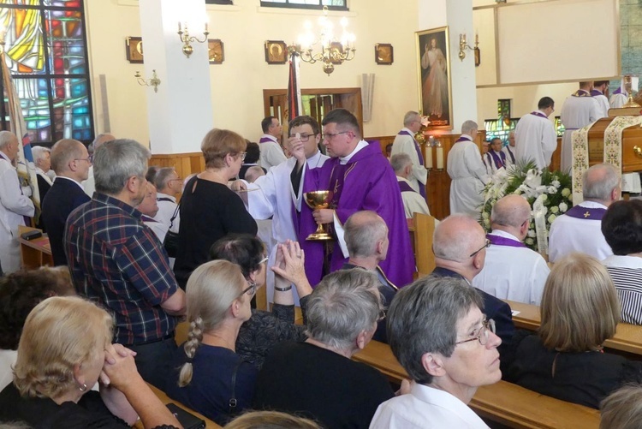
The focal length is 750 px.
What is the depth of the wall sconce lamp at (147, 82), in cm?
961.7
